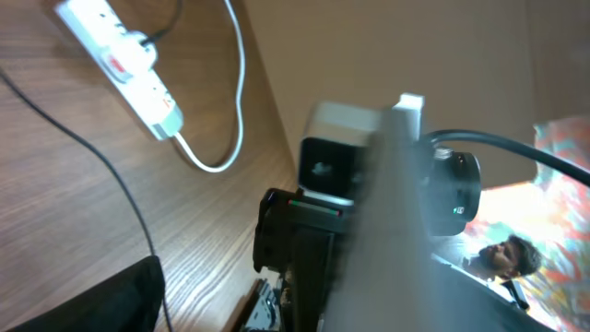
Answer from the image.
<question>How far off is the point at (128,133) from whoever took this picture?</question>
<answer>413 mm</answer>
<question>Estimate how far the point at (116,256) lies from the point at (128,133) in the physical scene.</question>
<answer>165 mm</answer>
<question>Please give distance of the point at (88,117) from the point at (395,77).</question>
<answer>673 mm</answer>
